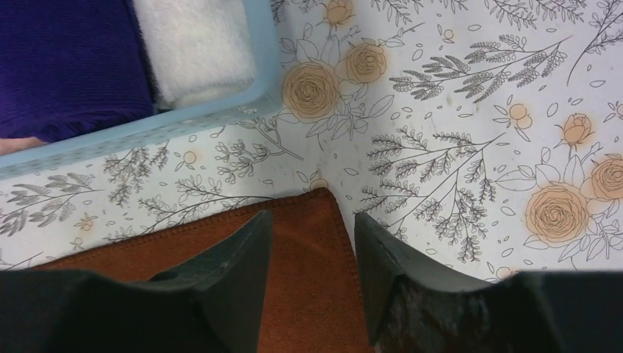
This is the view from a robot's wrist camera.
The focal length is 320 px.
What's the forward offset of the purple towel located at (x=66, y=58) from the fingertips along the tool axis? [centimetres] 2.8 cm
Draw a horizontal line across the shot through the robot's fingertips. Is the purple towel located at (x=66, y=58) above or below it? above
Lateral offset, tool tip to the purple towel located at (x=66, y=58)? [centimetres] left 9.2 cm
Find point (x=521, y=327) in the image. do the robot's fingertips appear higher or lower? higher
